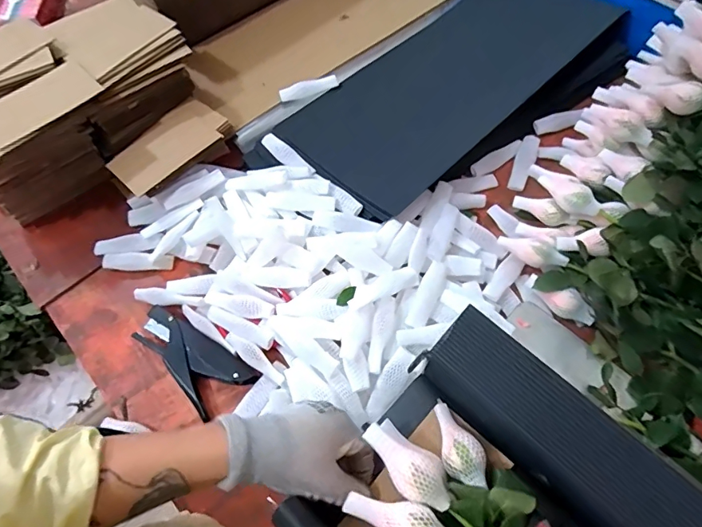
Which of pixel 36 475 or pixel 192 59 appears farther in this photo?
pixel 192 59

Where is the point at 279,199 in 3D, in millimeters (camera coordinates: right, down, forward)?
(-93, -83, 598)

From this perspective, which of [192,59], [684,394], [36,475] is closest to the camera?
[36,475]

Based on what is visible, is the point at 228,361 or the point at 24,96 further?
the point at 24,96

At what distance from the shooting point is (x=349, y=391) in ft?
1.625

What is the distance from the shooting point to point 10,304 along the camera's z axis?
101.1cm

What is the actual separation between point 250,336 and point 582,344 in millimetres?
389

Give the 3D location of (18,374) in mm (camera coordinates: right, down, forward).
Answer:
(-774, 258, 1066)

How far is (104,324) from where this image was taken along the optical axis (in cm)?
59.0

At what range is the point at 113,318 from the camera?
592mm

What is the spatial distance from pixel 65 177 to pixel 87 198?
0.055 m

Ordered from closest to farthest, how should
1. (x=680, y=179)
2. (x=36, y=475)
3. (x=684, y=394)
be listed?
(x=36, y=475), (x=684, y=394), (x=680, y=179)

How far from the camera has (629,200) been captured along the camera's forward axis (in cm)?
52.9

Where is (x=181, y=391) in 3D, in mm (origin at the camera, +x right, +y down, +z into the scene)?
(-201, 152, 543)

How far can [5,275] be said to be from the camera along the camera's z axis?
3.362ft

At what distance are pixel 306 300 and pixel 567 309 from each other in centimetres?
30.2

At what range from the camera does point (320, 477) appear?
1.176ft

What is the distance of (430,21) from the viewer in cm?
76.6

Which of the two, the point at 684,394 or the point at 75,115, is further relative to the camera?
the point at 75,115

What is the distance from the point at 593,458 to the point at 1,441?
1.356ft

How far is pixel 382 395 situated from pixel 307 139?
1.296 ft

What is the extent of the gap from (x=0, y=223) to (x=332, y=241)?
0.524 metres

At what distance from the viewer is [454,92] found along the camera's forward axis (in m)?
0.727
